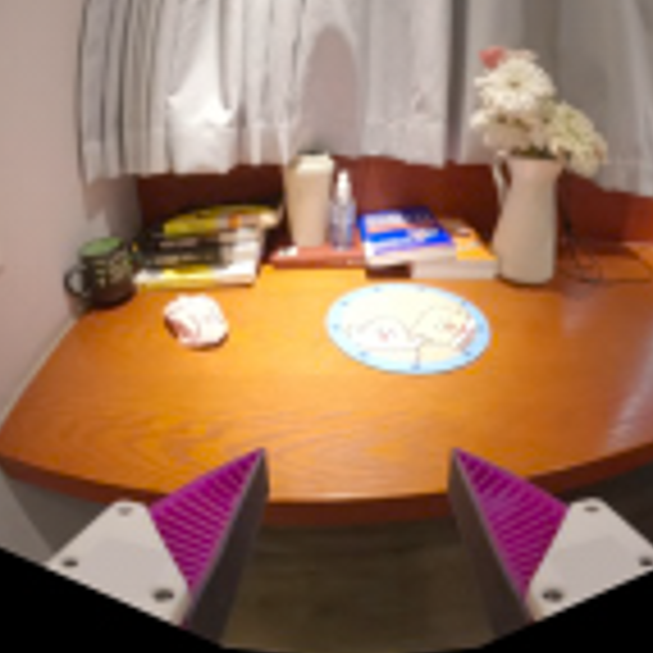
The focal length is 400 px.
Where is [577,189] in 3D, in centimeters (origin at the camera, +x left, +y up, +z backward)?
(-57.6, 31.0, -74.9)

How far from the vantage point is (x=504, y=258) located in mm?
622

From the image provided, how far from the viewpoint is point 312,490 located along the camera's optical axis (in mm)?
325

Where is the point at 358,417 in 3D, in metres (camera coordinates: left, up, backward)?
(-0.031, -0.093, -0.397)

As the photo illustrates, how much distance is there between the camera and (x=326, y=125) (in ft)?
2.058

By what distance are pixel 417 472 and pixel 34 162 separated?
0.617 m

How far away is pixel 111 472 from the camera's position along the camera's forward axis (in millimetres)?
332

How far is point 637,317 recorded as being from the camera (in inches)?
20.48

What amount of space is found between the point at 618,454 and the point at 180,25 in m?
0.795

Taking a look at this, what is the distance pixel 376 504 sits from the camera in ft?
1.053

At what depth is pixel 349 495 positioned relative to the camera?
1.052ft

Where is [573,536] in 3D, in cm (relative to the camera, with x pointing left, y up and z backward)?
(-6.3, -5.7, -7.9)

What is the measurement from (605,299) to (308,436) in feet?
1.828

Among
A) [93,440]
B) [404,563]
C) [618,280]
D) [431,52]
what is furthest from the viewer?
[404,563]

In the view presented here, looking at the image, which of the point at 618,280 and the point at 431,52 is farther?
the point at 618,280

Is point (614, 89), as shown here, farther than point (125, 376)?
Yes

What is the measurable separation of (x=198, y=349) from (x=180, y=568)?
0.442m

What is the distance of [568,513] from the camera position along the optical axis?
9.1 centimetres

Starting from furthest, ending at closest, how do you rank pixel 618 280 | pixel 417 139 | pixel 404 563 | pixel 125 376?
pixel 404 563
pixel 618 280
pixel 417 139
pixel 125 376

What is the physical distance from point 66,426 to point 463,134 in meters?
0.739

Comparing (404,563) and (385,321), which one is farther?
(404,563)

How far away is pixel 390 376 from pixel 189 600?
39.5 centimetres

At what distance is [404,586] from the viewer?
97.0 cm
